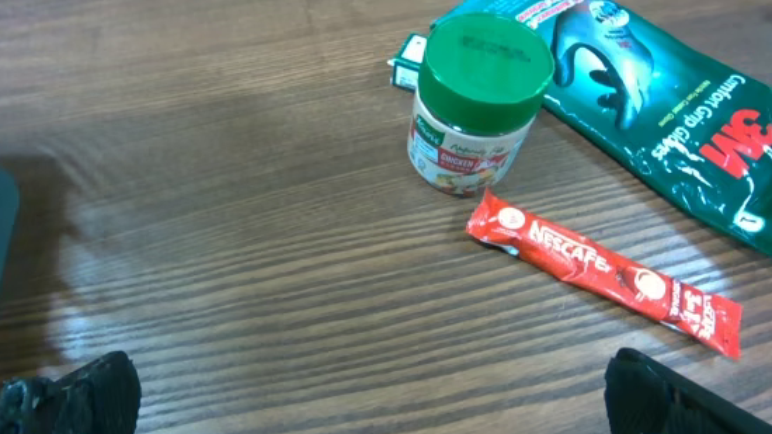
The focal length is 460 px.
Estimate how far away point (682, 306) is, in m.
0.244
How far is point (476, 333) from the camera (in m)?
0.245
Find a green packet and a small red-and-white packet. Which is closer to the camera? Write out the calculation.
Green packet: pixel (702, 129), depth ~ 29.8 cm
Small red-and-white packet: pixel (702, 313), depth ~ 24.3 cm
Depths: 24.3 < 29.8
Answer: small red-and-white packet
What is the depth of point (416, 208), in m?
0.281
